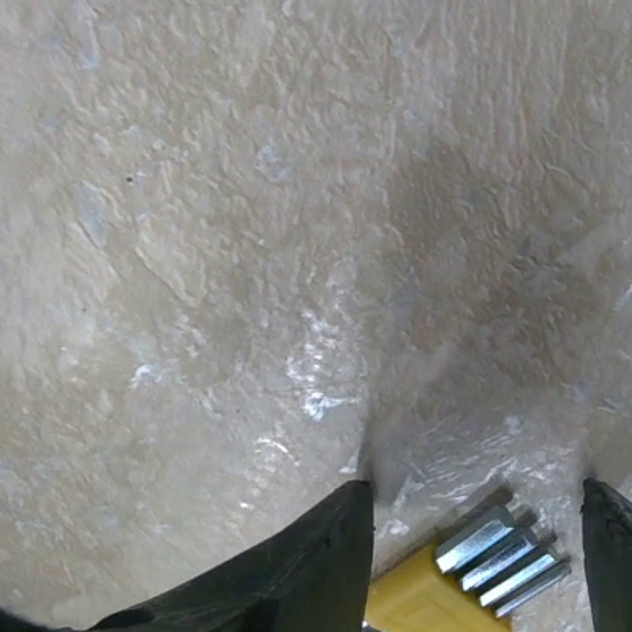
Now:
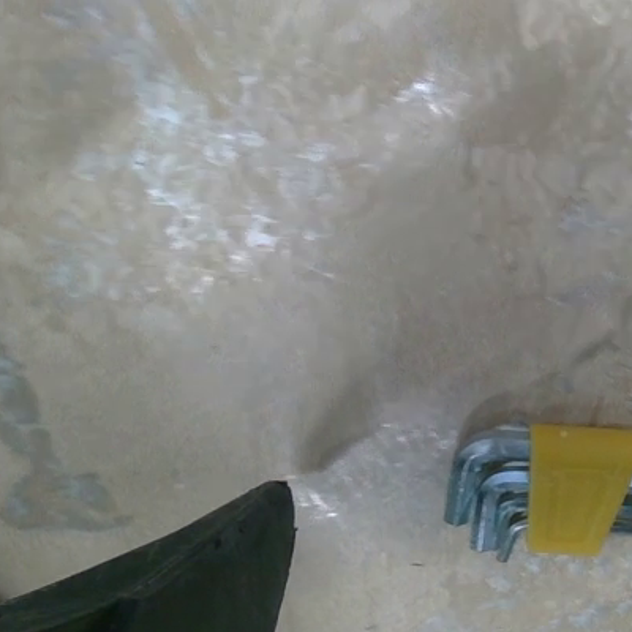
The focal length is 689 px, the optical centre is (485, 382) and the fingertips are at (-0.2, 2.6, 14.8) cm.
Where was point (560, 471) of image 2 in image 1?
[397, 617]
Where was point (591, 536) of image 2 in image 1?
out of view
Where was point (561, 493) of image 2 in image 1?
[418, 626]
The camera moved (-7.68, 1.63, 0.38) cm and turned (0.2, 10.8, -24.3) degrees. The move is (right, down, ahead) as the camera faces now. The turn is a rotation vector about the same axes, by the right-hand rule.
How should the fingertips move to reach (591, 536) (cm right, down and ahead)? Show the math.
In image 1: out of view, so can't triangulate
Depth by eye ≈ 15.3 cm
Right of the camera = (x - centre x) * depth / focal length = (591 - 485) * 15.3 / 689 = 2.4 cm
Down from the camera = (y - centre y) * depth / focal length = (536 - 382) * 15.3 / 689 = 3.4 cm
From the fingertips = (right, down, depth) - fingertips = (2.4, 3.4, 15.3) - (-0.2, 2.6, 14.8) = (2.6, 0.8, 0.5) cm
If I closed now, would that point be between the fingertips? maybe
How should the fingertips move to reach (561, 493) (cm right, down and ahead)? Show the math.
In image 1: (418, 626)
Lens distortion: small
Corrected for the turn = (418, 626) rotated by (-0.2, -10.8, 24.3) degrees = (185, 561)
Shift in x = 185 - 561 = -376 px
Pixels from centre = 185 - 485 = -300 px
Depth = (focal length * move right - pixels from centre * move ahead) / shift = (689 * (-7.68) - (-300) * 0.38) / (-376) = (-5291.52 - (-114)) / (-376) = -5177.52 / (-376) = 13.8 cm
Right of the camera = (x - centre x) * depth / focal length = (561 - 485) * 13.8 / 689 = 1.5 cm
Down from the camera = (y - centre y) * depth / focal length = (493 - 382) * 13.8 / 689 = 2.2 cm
From the fingertips = (right, down, depth) - fingertips = (1.5, 2.2, 13.8) - (-0.2, 2.6, 14.8) = (1.7, -0.4, -1.0) cm
If I closed now, would that point be between the fingertips? maybe
